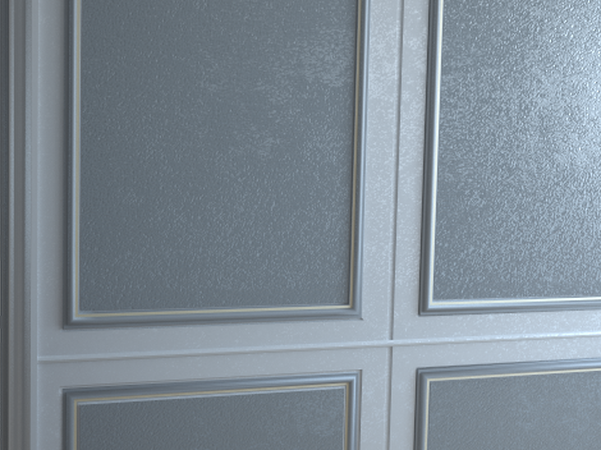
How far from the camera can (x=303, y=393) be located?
127 inches

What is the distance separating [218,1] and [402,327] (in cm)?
106

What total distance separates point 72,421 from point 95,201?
1.91ft

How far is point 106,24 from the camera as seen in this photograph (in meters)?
2.98

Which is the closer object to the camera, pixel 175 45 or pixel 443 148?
pixel 175 45

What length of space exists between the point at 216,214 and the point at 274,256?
0.66 ft

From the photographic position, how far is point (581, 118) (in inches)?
134

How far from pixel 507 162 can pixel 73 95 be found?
1.26 m

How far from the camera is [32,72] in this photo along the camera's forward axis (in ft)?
9.64

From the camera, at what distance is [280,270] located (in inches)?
125

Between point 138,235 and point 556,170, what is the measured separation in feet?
4.15

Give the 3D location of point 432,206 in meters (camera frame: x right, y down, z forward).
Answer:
(0.39, -0.05, 3.28)

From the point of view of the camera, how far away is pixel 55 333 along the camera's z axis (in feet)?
9.94

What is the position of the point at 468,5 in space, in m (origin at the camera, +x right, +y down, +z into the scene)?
(0.49, -0.64, 3.26)

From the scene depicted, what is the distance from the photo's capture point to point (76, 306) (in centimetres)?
303

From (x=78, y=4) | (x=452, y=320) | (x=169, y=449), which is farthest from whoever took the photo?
(x=452, y=320)

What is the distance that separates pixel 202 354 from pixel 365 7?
106 cm

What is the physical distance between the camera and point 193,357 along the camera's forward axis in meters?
3.14

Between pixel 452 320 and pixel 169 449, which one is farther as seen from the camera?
pixel 452 320

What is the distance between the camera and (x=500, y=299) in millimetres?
3382

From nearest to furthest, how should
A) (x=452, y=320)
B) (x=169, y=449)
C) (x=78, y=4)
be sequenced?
(x=78, y=4), (x=169, y=449), (x=452, y=320)

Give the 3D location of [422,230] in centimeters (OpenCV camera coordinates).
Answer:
(36, 2, 329)

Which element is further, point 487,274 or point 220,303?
point 487,274
